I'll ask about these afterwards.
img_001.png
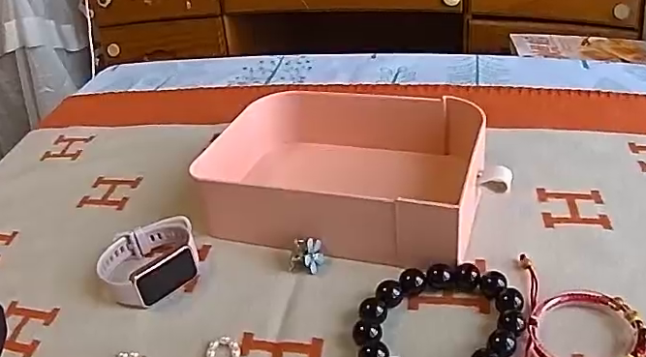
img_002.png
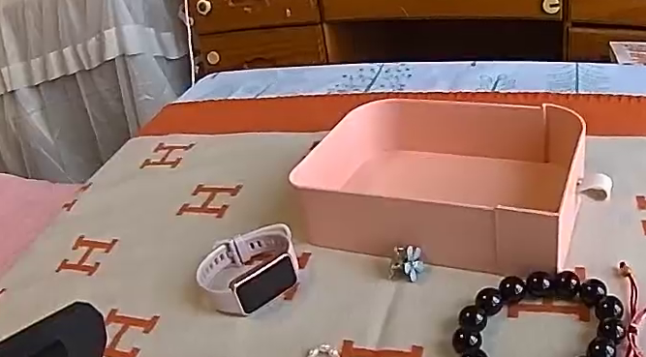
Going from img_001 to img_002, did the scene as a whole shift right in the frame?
yes
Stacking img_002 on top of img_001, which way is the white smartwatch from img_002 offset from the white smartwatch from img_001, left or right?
right
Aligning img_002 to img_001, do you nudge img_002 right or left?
left
